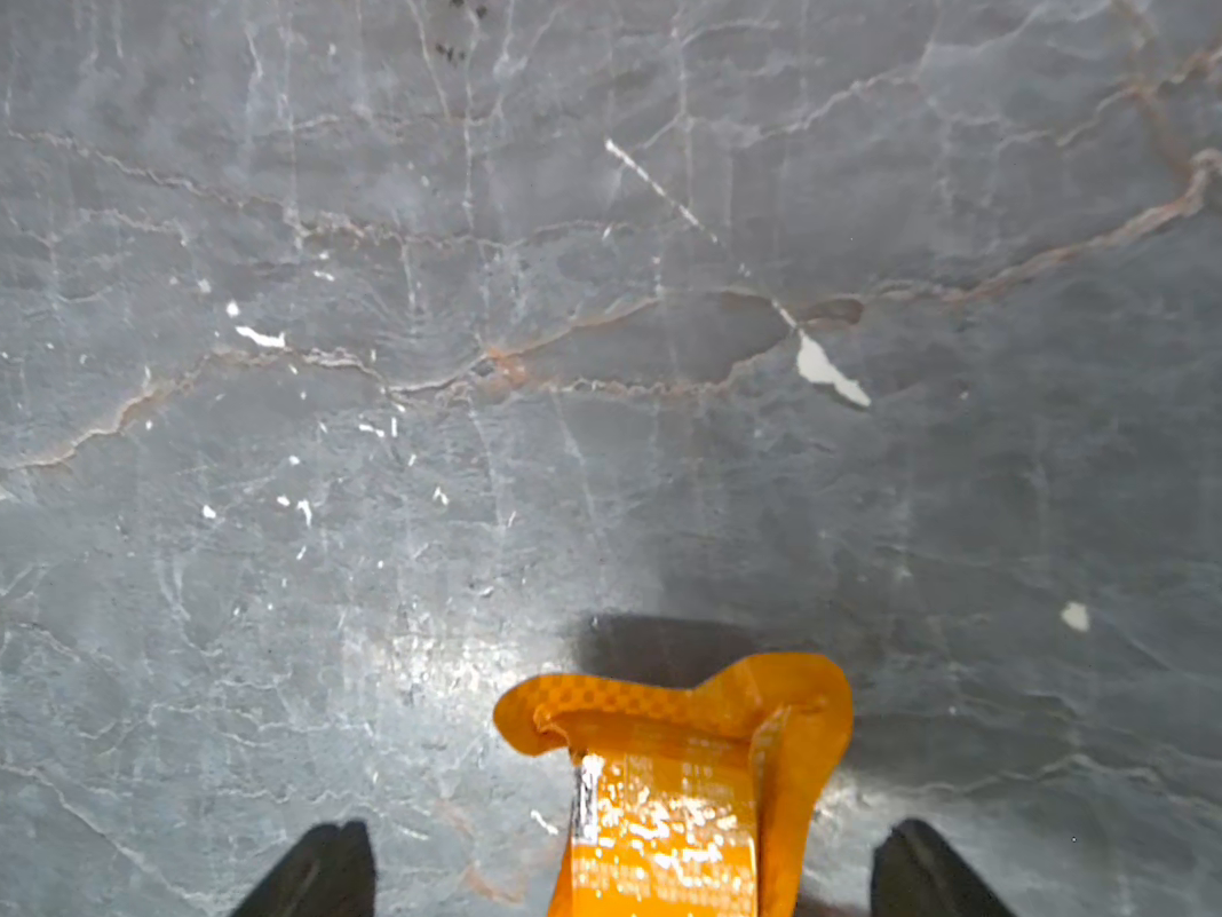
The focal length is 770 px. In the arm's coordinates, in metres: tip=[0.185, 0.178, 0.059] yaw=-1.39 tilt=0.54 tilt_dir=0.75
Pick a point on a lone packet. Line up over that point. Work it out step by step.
Lone packet: at (672, 882)
Going straight down, the gripper lands at: (693, 739)
Offset right in the picture ≈ -0.003 m
Offset up in the picture ≈ -0.023 m
Picture right, in the arm's axes = (cos(yaw), sin(yaw)) = (cos(-1.39), sin(-1.39)) = (0.180, -0.984)
Picture up, in the arm's axes = (-sin(yaw), cos(yaw)) = (0.984, 0.180)
Move = offset right * picture right + offset up * picture up = -0.003 * (0.180, -0.984) + (-0.023) * (0.984, 0.180) = (-0.023, -0.001) m
Target = tip + move = (0.185, 0.178) + (-0.023, -0.001) = (0.162, 0.177) m
Length of the move = sqrt((-0.023)^2 + (-0.001)^2) = 0.023 m
Lined up before moving (within 0.02 m)? 0.023 >= 0.02, so no
